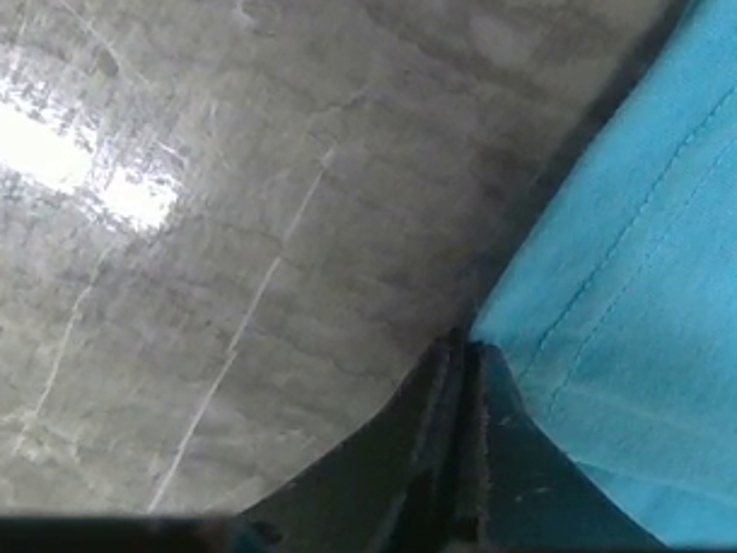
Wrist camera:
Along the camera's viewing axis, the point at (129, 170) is 5.5 inches out.
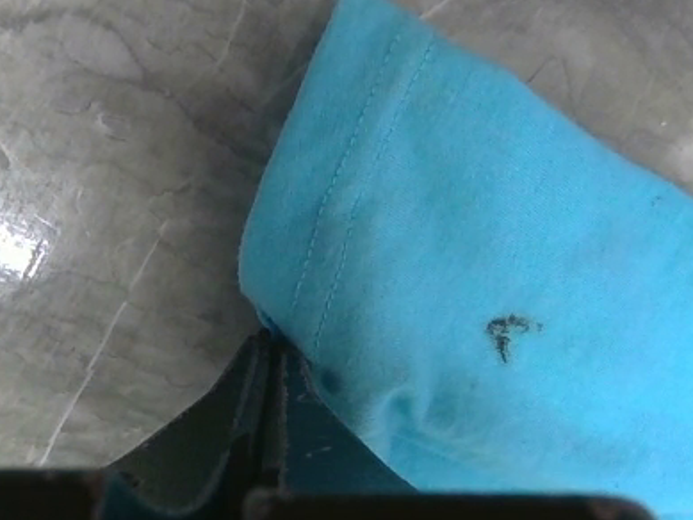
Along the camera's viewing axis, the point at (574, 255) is 6.2 inches out.
